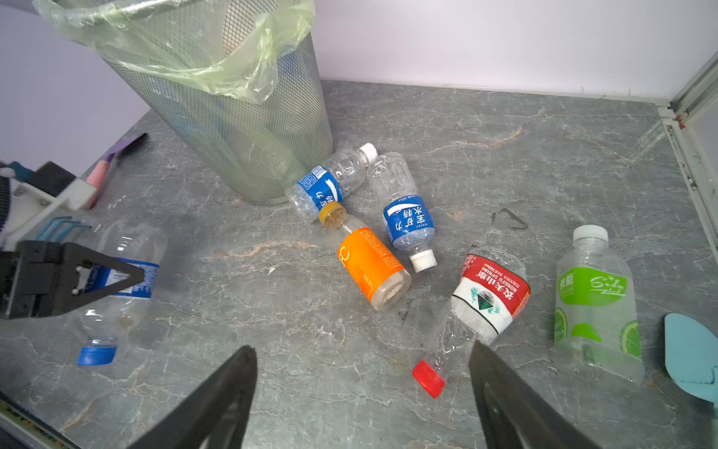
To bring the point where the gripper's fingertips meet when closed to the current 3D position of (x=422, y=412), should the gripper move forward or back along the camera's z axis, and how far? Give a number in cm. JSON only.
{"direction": "forward", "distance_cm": 17.8}

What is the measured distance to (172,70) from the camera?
0.235 metres

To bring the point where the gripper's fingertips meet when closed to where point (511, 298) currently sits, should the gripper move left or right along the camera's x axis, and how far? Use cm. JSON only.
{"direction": "right", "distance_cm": 16.0}

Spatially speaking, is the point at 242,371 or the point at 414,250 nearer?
the point at 242,371

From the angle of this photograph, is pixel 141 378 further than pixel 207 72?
Yes

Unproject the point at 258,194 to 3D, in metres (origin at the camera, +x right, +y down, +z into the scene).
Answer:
(-0.174, -0.034, 0.420)

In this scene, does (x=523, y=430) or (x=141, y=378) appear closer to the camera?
(x=523, y=430)

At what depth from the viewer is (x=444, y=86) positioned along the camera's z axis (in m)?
0.552

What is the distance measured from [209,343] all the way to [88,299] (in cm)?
13.6

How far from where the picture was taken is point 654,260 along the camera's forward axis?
1.053ft

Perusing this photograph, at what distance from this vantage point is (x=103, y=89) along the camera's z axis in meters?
0.608

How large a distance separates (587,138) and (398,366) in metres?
0.469

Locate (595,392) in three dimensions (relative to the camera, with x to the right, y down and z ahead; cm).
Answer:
(24.3, 17.4, 26.3)

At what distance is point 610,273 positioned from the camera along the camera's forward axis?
26.7 centimetres

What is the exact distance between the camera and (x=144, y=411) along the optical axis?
308mm

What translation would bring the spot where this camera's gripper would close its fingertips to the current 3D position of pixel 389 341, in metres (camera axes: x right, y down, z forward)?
(0.034, 0.095, 0.217)

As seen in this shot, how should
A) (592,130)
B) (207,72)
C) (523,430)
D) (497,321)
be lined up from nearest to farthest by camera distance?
(523,430), (207,72), (497,321), (592,130)

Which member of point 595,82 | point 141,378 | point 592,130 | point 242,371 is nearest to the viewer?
point 242,371

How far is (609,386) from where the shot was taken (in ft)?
0.867

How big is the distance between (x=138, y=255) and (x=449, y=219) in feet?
1.457

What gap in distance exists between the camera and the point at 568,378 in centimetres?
27.2

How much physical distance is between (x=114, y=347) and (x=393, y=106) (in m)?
0.583

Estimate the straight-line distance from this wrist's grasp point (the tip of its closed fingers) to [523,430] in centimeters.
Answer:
5.2

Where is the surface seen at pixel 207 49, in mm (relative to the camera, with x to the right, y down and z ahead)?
(-142, -142, 229)

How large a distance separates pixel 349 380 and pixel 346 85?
568mm

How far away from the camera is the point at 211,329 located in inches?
13.68

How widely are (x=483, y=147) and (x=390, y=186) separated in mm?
217
